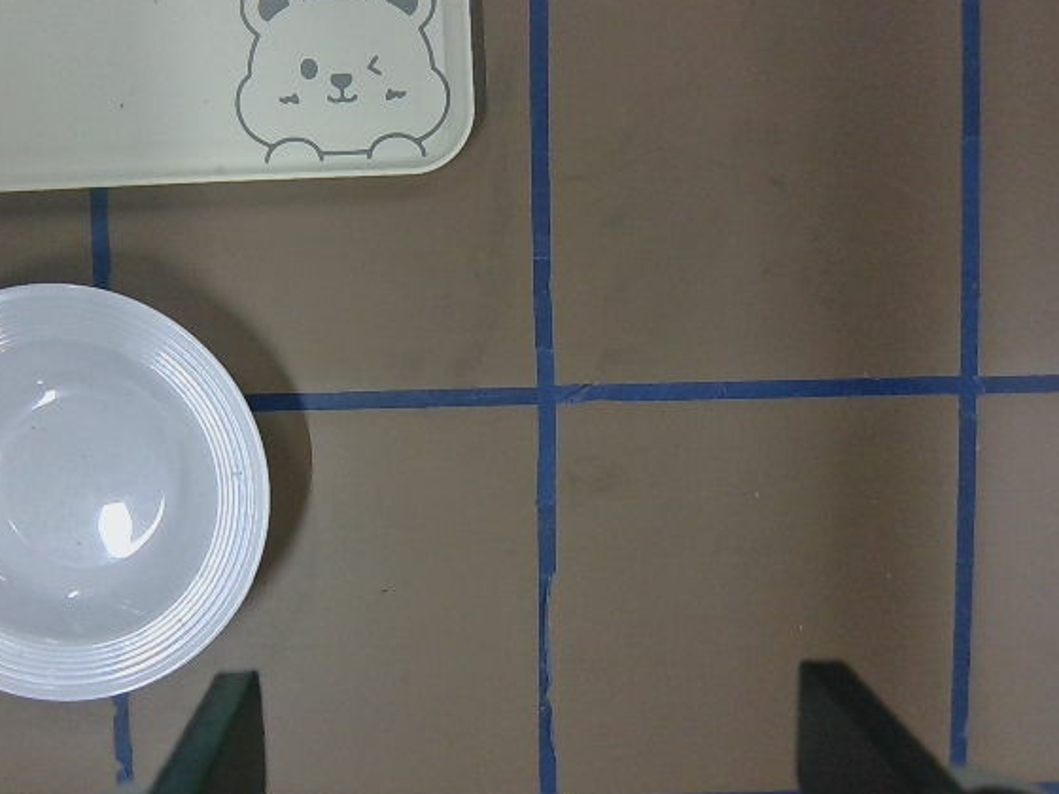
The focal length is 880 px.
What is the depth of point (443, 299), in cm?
49.2
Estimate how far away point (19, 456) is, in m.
0.49
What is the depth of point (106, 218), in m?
0.49
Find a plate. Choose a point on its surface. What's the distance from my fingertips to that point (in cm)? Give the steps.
Where the fingertips would meet: pixel (524, 685), depth: about 16.0 cm
Plate: pixel (63, 490), depth: about 49.3 cm
Ahead = object depth - fingertip depth = 49.3 - 16.0 = 33.3 cm
Right of the fingertips: about -23.4 cm
Down from the fingertips: about 1.1 cm
Total distance = sqrt(ahead^2 + right^2 + down^2) = sqrt(33.3^2 + (-23.4)^2 + 1.1^2) = 40.7 cm
